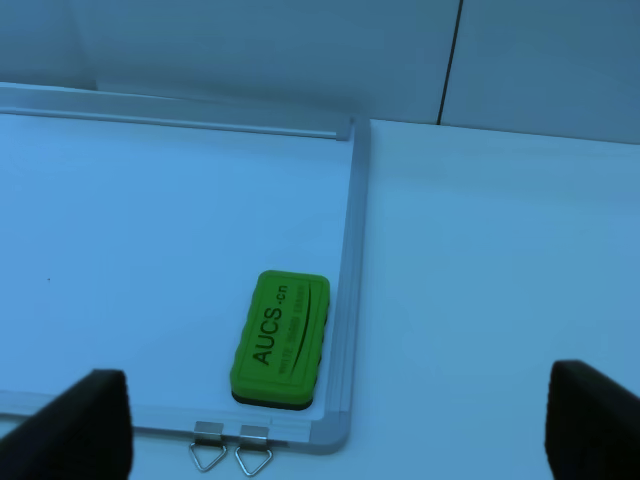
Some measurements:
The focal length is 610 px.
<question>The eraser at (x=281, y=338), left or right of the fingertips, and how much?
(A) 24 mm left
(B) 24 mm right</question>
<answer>(A) 24 mm left</answer>
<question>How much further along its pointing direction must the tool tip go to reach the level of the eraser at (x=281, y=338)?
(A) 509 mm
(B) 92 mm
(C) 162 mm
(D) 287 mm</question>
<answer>(D) 287 mm</answer>
